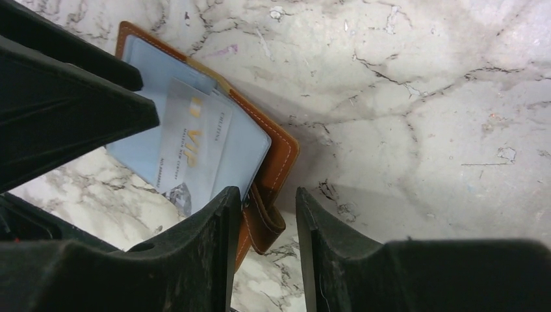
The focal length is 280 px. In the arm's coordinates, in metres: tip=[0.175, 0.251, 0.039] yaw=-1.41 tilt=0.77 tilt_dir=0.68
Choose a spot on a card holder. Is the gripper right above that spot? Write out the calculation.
Card holder: at (262, 223)
Spot straight below the gripper: (267, 193)
Offset right in the image ≈ 0.000 m
Offset up in the image ≈ -0.015 m
Image right, in the arm's axes = (cos(yaw), sin(yaw)) = (cos(-1.41), sin(-1.41)) = (0.160, -0.987)
Image up, in the arm's axes = (-sin(yaw), cos(yaw)) = (0.987, 0.160)
Move = offset right × image right + offset up × image up = 0.000 × (0.160, -0.987) + (-0.015) × (0.987, 0.160) = (-0.015, -0.002) m
Goal = tip + move = (0.175, 0.251) + (-0.015, -0.002) = (0.160, 0.249) m
Distance to move = √((-0.015)² + (-0.002)²) = 0.015 m
Lined up (within 0.02 m)? 0.015 < 0.02, so yes
